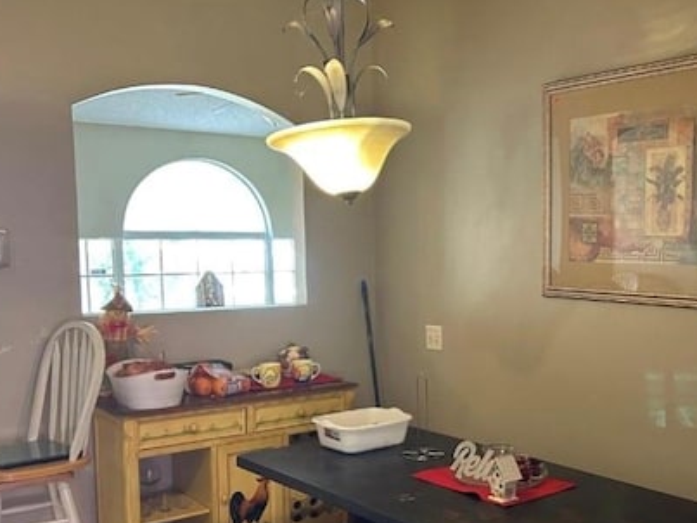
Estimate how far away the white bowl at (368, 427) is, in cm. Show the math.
Endpoints: (316, 436), (411, 420)
Actual span: about 34.6 cm
Span in pixels = sqrt((411 - 316)^2 + (436 - 420)^2) = 96 px
Focal length: about 840 px
Distance = focal length * actual span / span in pixels = 840 * 34.6 / 96 = 302.8 cm
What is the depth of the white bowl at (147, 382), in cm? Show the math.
Endpoints: (106, 378), (187, 378)
Actual span: about 31.4 cm
Span in pixels = 187 - 106 = 81 px
Distance = focal length * actual span / span in pixels = 840 * 31.4 / 81 = 325.6 cm
